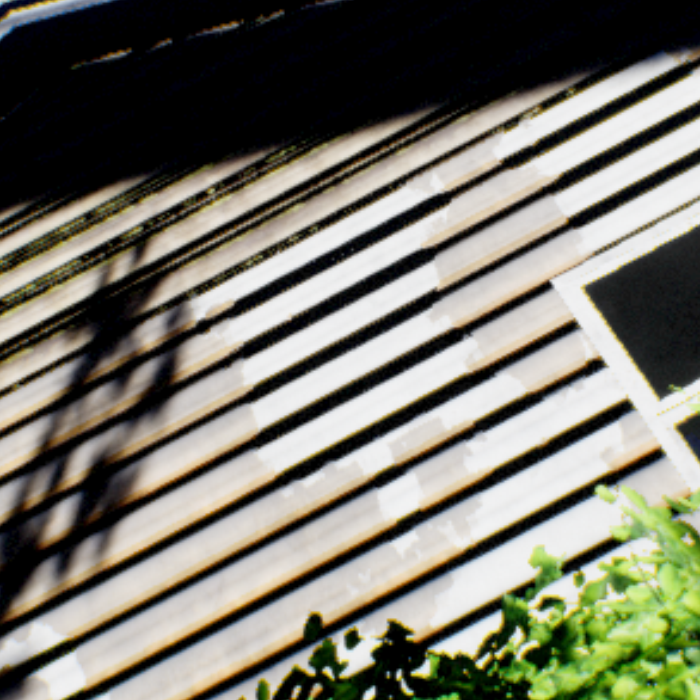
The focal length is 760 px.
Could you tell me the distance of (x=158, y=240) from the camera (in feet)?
14.5

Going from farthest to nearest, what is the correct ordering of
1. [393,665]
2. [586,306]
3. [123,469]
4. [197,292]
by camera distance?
[197,292] → [123,469] → [586,306] → [393,665]

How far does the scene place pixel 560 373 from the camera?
3.51 m

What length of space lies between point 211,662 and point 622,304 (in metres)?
4.35

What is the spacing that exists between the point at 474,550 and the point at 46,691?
203cm

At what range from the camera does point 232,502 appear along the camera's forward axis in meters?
3.73

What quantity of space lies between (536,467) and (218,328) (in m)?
1.78

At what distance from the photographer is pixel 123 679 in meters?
3.59

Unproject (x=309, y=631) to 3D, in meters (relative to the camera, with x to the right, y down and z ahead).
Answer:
(-0.08, 0.58, 1.67)

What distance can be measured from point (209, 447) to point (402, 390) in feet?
3.28

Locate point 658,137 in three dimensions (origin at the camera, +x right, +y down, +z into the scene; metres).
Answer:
(1.59, -1.10, 3.79)

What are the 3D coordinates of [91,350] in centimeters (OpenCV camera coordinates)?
(-140, -2, 426)

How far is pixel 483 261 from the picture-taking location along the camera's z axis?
3813 mm

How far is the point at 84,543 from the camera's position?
387 centimetres

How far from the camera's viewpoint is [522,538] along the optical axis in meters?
3.32

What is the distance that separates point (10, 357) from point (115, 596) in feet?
4.99

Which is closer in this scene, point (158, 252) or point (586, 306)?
point (586, 306)

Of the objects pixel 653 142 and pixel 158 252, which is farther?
pixel 158 252

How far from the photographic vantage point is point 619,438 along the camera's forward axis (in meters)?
3.35

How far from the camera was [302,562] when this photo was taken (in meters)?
3.54

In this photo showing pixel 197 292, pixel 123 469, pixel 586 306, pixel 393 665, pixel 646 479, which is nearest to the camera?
pixel 393 665

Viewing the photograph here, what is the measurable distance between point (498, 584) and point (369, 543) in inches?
23.0

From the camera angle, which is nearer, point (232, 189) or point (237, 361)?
point (237, 361)
